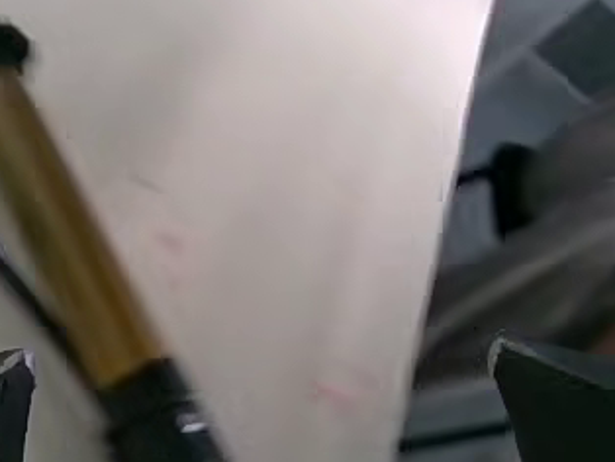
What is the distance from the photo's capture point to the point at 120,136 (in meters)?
0.326

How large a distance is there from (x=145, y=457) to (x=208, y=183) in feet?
0.471

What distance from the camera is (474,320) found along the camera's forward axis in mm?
901

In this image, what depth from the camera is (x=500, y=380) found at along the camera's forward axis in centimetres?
10.8

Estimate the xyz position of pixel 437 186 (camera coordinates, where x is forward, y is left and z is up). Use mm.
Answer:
(455, -72, 24)

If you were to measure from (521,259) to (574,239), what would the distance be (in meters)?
0.058

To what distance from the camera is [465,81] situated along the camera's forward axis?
53.5 cm

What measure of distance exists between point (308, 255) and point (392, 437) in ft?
0.295

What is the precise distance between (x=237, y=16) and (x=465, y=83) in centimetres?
17.9

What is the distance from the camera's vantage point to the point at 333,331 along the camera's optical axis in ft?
1.136

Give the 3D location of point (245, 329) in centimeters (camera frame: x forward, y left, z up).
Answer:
(31.4, 2.5, -4.0)

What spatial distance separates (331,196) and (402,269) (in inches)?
2.00

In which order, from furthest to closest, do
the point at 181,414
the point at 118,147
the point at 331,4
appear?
1. the point at 331,4
2. the point at 118,147
3. the point at 181,414

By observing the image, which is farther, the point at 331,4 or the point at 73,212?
the point at 331,4

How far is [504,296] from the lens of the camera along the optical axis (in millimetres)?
899

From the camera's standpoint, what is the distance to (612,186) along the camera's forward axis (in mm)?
915

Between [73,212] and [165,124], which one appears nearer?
[73,212]

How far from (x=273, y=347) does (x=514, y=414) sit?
0.221m

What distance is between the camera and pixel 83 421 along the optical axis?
248 mm

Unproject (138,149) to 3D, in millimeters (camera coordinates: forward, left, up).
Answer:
(329, 73, 35)

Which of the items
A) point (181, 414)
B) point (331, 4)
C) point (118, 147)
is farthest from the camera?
point (331, 4)

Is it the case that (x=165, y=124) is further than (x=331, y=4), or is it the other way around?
(x=331, y=4)

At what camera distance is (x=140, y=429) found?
239mm
